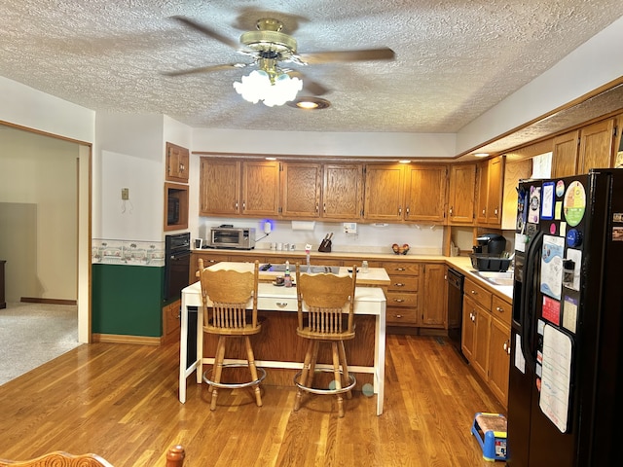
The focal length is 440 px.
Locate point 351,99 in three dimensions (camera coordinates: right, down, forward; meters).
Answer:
(0.34, -1.12, 3.73)

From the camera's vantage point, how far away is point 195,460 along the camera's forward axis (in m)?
2.59

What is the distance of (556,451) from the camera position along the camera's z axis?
1995mm

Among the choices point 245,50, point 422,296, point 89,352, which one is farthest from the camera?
point 422,296

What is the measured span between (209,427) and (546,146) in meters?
3.25

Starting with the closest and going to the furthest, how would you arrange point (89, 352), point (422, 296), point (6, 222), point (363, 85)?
1. point (363, 85)
2. point (89, 352)
3. point (422, 296)
4. point (6, 222)

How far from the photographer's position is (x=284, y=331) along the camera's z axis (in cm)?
364

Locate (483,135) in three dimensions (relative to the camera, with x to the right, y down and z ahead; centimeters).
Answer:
(159, -90, 410)

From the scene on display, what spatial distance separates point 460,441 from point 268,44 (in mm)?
2693

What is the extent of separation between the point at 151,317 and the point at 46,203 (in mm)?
2838

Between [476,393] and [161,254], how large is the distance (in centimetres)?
331

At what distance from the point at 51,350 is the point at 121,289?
2.83 ft

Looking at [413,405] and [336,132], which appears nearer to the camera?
[413,405]

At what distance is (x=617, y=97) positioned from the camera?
2211 mm

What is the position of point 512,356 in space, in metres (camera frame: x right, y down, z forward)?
(1.14, 0.70, 2.52)

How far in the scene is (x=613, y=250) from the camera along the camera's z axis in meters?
1.79

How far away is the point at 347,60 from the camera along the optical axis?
7.24ft

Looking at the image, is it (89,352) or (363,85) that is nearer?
(363,85)

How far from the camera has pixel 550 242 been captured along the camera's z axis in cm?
211

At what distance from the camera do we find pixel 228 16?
2129mm

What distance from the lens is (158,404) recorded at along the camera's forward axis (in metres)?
3.32

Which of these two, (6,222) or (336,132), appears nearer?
(336,132)

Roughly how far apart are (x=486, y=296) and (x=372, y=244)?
7.87 feet
